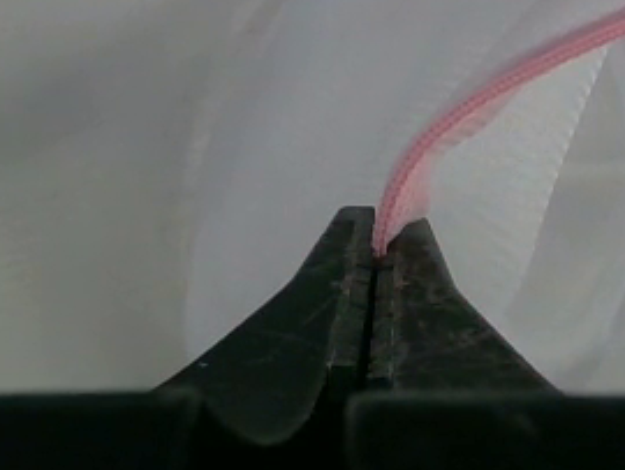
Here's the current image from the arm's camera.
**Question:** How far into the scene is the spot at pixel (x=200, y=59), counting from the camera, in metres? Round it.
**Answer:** 0.22

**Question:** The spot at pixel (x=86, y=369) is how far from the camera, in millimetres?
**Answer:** 238

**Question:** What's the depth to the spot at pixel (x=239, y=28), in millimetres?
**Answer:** 226

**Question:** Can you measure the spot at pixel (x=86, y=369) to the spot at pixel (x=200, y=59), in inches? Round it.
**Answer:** 3

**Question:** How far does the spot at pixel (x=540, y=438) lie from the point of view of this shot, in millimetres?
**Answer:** 33

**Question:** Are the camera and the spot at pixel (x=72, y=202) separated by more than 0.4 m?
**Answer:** No

